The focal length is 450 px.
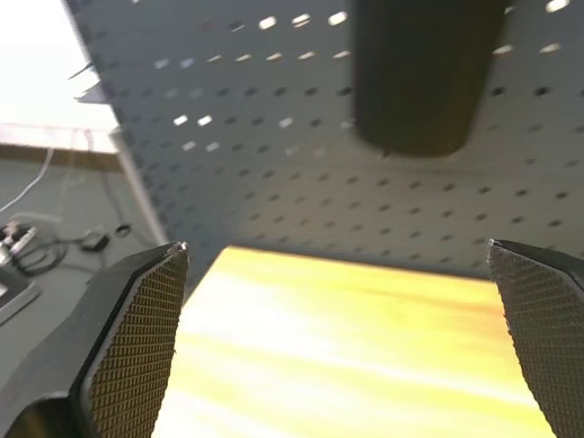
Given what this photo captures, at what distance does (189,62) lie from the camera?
32.7cm

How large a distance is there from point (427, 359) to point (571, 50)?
0.221m

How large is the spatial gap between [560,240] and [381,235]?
0.454 feet

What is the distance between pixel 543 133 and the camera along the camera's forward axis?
0.902ft

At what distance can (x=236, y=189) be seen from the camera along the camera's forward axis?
1.361 ft

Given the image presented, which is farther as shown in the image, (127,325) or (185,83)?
(185,83)

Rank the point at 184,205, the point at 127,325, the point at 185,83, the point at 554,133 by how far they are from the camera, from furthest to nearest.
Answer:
the point at 184,205 > the point at 185,83 > the point at 554,133 > the point at 127,325

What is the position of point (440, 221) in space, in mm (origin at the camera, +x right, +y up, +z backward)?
(120, -2, -355)

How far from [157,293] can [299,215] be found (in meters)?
0.326

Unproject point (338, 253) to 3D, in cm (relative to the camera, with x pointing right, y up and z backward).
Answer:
(4.4, -3.3, -42.0)

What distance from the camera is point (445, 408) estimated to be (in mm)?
292

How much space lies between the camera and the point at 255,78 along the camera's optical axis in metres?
0.312

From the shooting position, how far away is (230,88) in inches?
12.96

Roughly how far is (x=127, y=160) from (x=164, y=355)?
398mm

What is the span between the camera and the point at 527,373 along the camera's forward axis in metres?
0.090

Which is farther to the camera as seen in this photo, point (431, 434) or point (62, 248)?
point (62, 248)

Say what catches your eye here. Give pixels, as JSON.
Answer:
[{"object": "cup", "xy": [428, 44]}]

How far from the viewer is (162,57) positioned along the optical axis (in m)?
0.335
